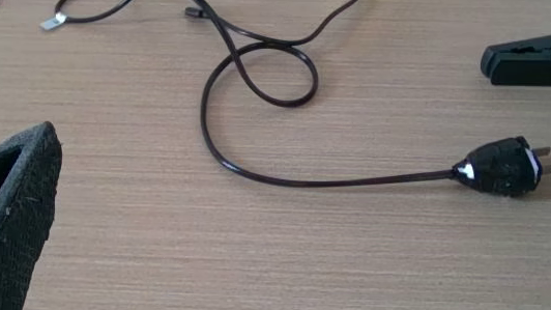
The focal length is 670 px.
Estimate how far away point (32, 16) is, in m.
0.488
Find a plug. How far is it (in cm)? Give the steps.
Position in the image: (501, 170)
Edges: (457, 180), (540, 159)
Size in pixels = √((540 − 457)² + (180 − 159)²) = 86 px
True size ≈ 4.6 cm
Distance = focal length × true size / size in pixels = 670 × 4.6 / 86 = 35.8 cm
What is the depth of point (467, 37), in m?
0.460
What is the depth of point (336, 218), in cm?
35.4
